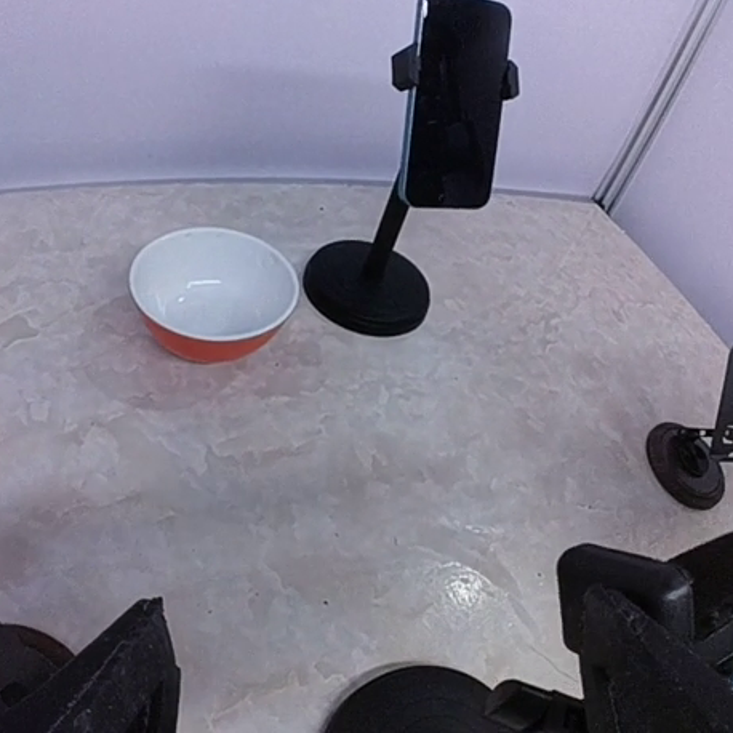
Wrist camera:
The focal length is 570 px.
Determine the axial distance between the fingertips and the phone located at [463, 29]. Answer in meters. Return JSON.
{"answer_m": 0.307}
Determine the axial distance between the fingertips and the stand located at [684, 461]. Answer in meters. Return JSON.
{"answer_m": 0.291}
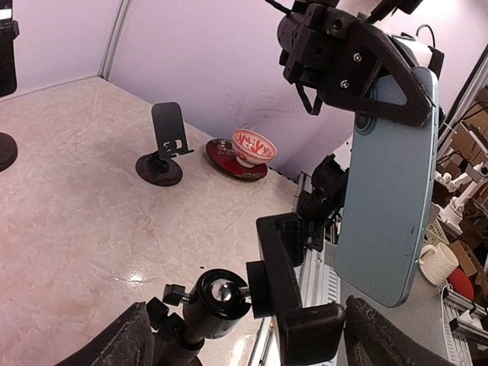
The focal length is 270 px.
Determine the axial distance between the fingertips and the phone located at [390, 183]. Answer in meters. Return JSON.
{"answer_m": 0.069}
